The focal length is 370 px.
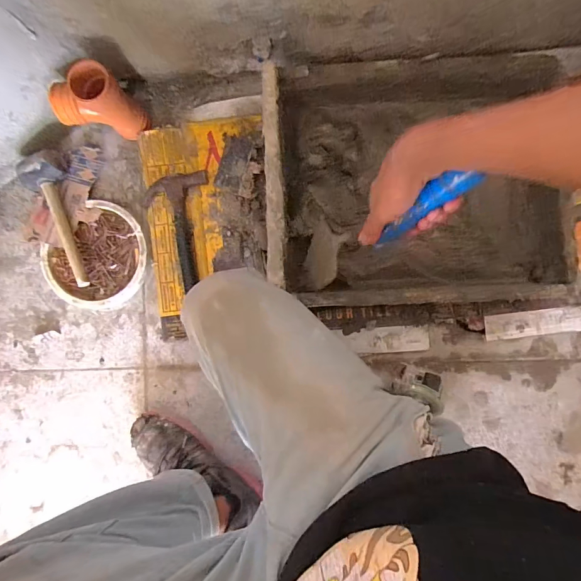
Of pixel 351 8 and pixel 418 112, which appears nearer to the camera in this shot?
pixel 351 8

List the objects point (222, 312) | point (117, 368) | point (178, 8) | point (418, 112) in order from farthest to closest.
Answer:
point (117, 368) → point (418, 112) → point (178, 8) → point (222, 312)

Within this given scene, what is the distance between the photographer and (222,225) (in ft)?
2.28

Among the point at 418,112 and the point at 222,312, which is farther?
the point at 418,112

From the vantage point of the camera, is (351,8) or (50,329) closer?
(351,8)

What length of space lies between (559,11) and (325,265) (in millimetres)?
511

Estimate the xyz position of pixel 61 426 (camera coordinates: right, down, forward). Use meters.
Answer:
(-0.446, 0.266, 0.719)

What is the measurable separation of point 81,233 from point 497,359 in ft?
2.63

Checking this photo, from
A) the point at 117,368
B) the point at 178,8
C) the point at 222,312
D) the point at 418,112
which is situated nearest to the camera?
the point at 222,312

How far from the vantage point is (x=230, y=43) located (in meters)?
0.59

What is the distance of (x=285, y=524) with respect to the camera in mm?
373

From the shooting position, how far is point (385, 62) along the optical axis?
588 mm

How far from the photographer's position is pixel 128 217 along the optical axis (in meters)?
0.69

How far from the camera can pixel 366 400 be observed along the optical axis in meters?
0.42

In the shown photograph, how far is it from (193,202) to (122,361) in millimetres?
332

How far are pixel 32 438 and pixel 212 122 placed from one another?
27.37 inches

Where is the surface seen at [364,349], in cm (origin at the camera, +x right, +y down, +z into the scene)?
(13.4, 10.6, 66.6)

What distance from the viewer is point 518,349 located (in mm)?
664

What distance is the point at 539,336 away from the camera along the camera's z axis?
26.10 inches

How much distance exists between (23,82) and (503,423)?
995 millimetres

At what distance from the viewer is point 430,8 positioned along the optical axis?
571 millimetres

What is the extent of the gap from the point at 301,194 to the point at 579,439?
654 mm

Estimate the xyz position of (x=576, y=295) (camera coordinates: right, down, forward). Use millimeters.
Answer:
(507, 9, 653)
